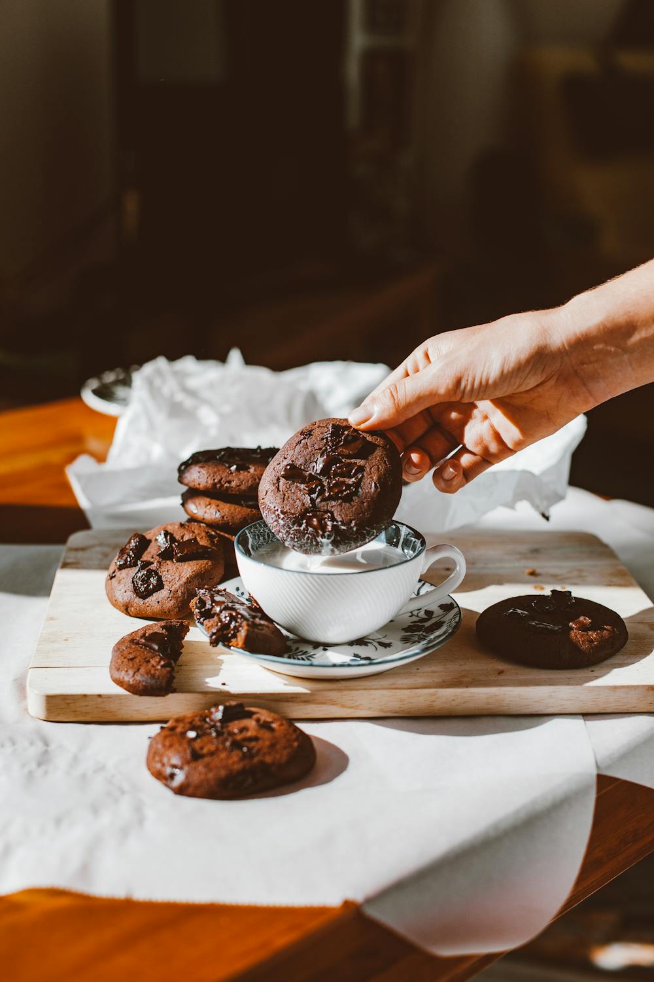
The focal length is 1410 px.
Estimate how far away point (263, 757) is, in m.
0.678
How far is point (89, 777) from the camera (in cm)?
68.9
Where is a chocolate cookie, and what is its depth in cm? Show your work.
Pixel: (229, 751)
Endpoints: (147, 757), (314, 749)
Size in the image = √((314 − 147)² + (757 − 749)²) = 167 px
True size ≈ 8.1 cm
Distance = focal length × true size / size in the image = 1410 × 8.1 / 167 = 68.4 cm
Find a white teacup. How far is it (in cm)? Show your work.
Pixel: (338, 590)
Endpoints: (244, 584), (462, 579)
Size in the image = √((462 − 244)² + (584 − 579)²) = 218 px
True size ≈ 11.6 cm
Distance = focal length × true size / size in the image = 1410 × 11.6 / 218 = 75.0 cm
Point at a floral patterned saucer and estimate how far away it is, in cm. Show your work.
Pixel: (363, 649)
Endpoints: (235, 653), (456, 632)
Size in the image = √((456 − 235)² + (653 − 632)²) = 222 px
True size ≈ 11.9 cm
Distance = focal length × true size / size in the image = 1410 × 11.9 / 222 = 75.6 cm
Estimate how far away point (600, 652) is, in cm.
77.2
